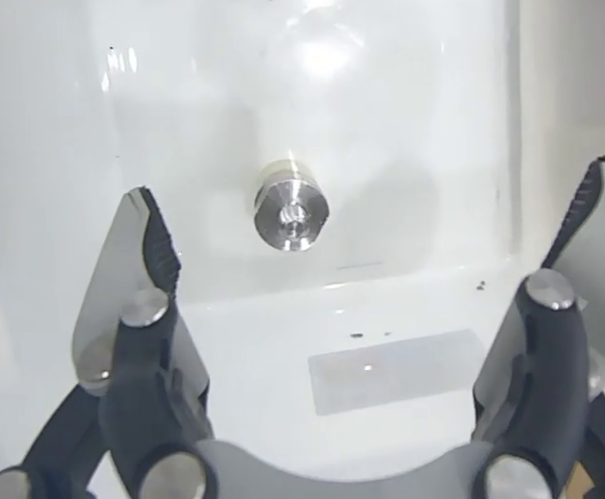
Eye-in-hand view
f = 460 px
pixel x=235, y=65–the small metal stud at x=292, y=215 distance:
71 millimetres
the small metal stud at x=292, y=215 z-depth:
152 millimetres
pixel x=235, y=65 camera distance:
178 millimetres
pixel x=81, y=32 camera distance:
169 millimetres
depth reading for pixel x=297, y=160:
192 millimetres
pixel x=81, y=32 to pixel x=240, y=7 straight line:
58 millimetres
